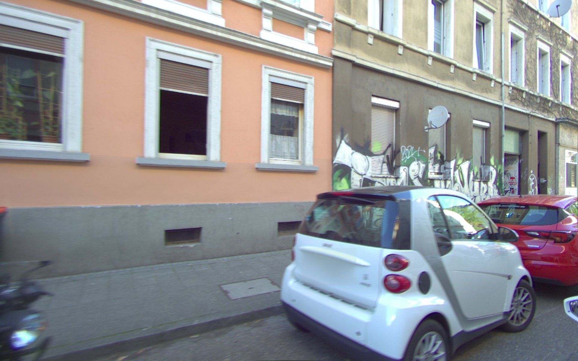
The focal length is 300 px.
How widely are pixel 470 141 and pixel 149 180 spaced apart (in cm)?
1073

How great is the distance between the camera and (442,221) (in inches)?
103

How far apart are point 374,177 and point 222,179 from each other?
419 cm

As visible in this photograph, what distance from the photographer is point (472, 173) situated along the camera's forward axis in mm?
10812

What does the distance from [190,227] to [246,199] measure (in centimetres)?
121

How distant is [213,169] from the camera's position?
5.72 m

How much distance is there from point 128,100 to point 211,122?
1421 mm

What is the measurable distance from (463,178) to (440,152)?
4.27 ft

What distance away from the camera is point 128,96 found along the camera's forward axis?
4949mm

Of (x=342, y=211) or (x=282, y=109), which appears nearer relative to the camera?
(x=342, y=211)

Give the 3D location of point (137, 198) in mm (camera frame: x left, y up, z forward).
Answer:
(2604, -262, 5029)

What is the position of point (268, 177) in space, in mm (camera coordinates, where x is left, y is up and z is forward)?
(496, 113, 6318)

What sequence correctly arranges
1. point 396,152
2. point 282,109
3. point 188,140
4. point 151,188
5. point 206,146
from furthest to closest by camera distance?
point 188,140, point 396,152, point 282,109, point 206,146, point 151,188

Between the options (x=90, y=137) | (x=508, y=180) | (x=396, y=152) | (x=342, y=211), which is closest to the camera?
(x=342, y=211)

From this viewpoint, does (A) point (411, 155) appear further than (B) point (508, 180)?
No

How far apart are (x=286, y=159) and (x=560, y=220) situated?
15.8 ft

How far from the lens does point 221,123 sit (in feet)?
18.9

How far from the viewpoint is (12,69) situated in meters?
4.48

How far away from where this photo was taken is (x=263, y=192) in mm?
6254

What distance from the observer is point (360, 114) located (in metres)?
7.71

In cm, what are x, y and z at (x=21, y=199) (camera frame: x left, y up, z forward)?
(389, -23, 427)

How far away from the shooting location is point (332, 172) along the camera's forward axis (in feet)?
23.3

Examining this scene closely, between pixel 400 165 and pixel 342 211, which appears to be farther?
pixel 400 165
